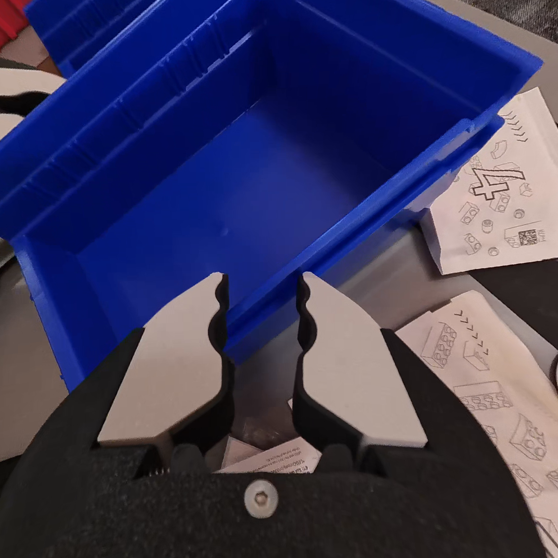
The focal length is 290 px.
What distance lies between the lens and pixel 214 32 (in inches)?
9.05

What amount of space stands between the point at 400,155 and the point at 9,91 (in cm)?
30.0

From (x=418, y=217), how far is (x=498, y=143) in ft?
0.301

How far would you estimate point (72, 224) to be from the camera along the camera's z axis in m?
0.256

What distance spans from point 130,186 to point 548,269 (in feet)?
1.125

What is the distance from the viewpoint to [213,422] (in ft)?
0.225

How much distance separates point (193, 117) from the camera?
26.0cm

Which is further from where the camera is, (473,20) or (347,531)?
(473,20)

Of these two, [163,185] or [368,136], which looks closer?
[368,136]

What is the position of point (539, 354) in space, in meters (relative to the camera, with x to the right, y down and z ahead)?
(0.174, 0.052, 0.205)

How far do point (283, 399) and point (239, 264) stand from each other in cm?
11.6

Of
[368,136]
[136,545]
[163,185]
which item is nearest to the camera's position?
[136,545]

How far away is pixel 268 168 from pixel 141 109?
0.111 meters

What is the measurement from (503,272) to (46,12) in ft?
1.697

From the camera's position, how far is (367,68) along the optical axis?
0.196 meters

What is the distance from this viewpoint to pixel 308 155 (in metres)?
0.260

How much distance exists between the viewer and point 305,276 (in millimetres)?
122

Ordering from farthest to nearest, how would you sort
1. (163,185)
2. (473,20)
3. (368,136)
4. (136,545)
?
(473,20)
(163,185)
(368,136)
(136,545)

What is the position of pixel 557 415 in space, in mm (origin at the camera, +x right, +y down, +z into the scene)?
(172, 85, 187)

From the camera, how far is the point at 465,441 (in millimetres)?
63

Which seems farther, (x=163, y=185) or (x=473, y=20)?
(x=473, y=20)

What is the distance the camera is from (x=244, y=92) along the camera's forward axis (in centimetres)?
27.5

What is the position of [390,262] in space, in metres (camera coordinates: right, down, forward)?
(0.090, -0.013, 0.246)
